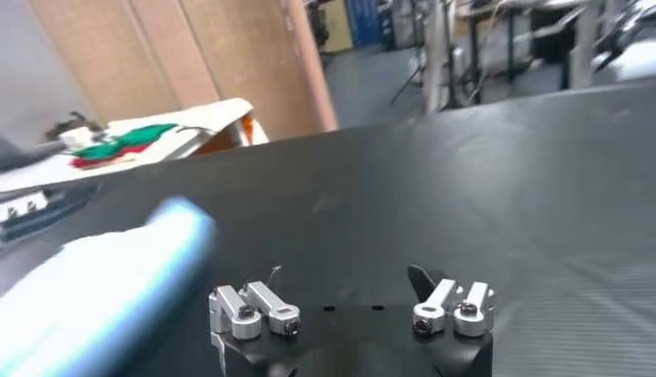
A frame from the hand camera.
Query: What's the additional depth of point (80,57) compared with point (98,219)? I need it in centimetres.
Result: 138 cm
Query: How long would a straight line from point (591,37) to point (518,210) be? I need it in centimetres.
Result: 145 cm
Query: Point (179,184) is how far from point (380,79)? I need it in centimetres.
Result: 408 cm
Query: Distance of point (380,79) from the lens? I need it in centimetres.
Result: 432 cm
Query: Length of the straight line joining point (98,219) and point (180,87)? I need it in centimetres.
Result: 174 cm
